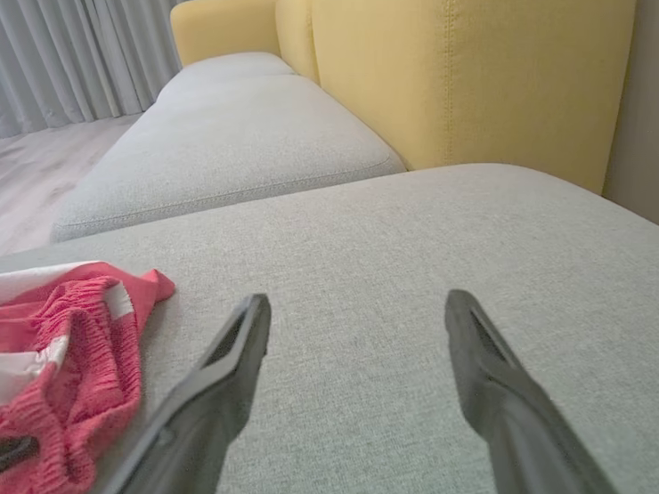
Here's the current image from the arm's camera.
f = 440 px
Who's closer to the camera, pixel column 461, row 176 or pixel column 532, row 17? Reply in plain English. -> I'd say pixel column 461, row 176.
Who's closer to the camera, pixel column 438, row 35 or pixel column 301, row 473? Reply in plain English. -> I'd say pixel column 301, row 473.
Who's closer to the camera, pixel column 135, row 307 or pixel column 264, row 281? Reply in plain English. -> I'd say pixel column 135, row 307.
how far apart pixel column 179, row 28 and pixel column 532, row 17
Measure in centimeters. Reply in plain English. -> My estimate is 254.0 centimeters.
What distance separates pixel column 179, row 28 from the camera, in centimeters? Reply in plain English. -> About 263.1 centimeters from the camera.
